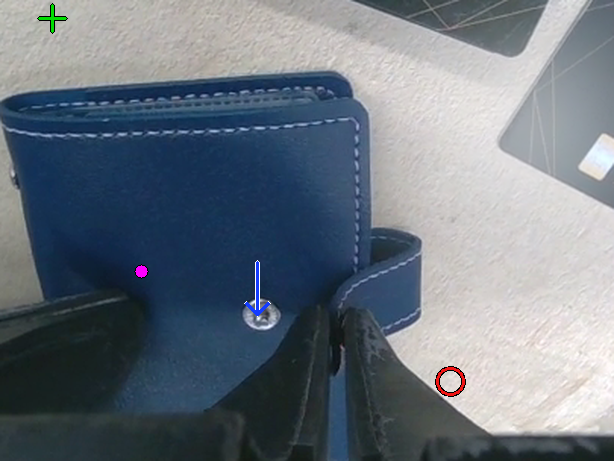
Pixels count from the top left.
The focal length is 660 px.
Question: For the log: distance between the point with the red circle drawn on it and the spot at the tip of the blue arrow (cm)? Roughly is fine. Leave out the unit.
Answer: 7

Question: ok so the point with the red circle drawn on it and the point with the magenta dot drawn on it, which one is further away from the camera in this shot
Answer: point with the red circle drawn on it

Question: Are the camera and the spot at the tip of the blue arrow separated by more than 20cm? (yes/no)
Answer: No.

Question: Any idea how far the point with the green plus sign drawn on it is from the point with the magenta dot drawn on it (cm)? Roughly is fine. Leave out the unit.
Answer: 6

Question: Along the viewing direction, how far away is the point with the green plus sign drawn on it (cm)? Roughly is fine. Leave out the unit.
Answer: 14

